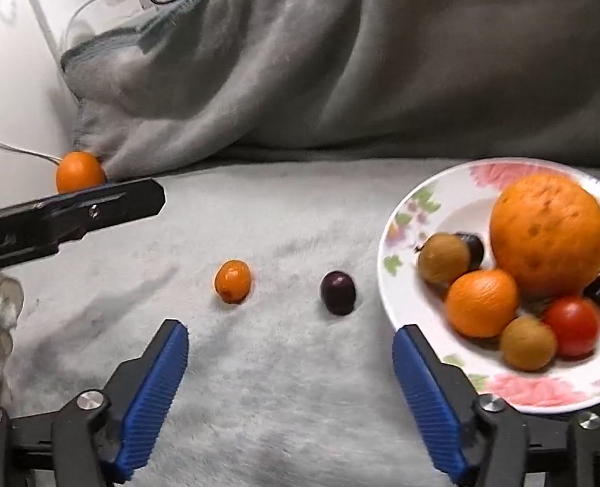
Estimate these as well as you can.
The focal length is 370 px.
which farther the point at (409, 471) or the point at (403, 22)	the point at (403, 22)
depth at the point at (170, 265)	28.2 cm
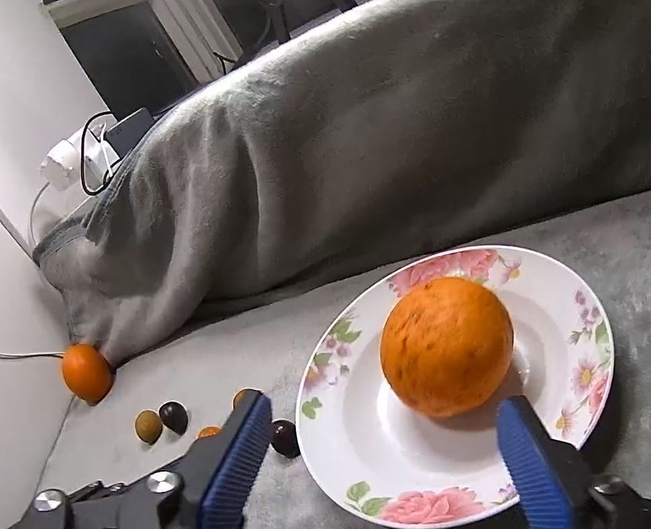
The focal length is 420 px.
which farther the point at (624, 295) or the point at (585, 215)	the point at (585, 215)
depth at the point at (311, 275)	38.4 cm
